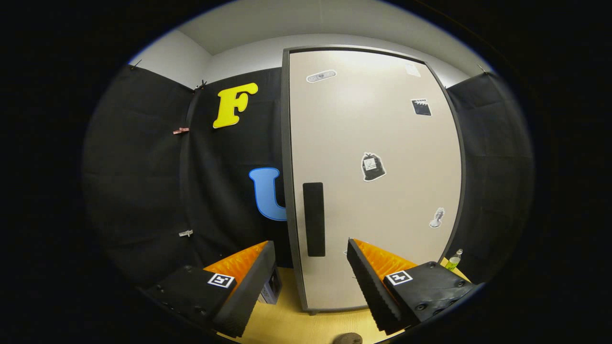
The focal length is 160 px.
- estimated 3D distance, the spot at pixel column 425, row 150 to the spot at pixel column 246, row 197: 734 mm
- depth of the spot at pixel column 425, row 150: 216 mm
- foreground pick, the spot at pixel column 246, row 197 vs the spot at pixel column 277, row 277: the spot at pixel column 277, row 277
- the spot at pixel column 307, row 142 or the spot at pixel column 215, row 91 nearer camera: the spot at pixel column 307, row 142
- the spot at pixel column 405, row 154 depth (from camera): 223 mm
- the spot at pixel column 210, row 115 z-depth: 689 mm
